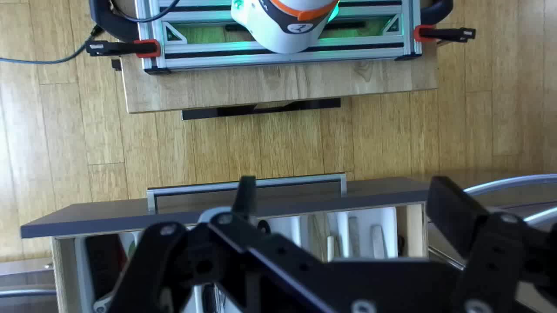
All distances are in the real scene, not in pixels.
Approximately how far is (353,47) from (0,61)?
138.6 centimetres

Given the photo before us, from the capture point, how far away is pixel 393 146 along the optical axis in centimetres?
146.1

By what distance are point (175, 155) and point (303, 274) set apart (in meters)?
1.339

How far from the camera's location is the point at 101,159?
1.311 m

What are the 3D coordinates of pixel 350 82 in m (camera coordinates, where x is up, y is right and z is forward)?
(0.153, 0.143, 0.653)

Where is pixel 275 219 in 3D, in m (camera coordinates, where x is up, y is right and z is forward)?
(-0.117, -0.009, 0.605)

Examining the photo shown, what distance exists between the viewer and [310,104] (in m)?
1.373

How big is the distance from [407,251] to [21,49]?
5.050 feet

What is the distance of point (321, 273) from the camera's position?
83 mm

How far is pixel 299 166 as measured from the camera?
1.409 metres

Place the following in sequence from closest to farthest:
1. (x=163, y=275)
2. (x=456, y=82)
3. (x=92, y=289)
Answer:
(x=163, y=275) → (x=92, y=289) → (x=456, y=82)

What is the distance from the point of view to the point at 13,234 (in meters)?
1.268

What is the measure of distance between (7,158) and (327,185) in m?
1.341

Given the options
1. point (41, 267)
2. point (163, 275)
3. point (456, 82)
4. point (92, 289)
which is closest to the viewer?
point (163, 275)

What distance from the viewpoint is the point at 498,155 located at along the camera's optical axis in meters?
1.537

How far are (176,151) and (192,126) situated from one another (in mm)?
127

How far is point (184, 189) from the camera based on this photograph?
0.552 meters

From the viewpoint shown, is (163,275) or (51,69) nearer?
(163,275)

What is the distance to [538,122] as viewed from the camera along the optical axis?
1.553 meters

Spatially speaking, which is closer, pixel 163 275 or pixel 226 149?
pixel 163 275

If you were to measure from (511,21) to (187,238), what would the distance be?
1892 mm

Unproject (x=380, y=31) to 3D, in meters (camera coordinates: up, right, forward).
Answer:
(0.253, 0.199, 0.638)

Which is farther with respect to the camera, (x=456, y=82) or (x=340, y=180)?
(x=456, y=82)
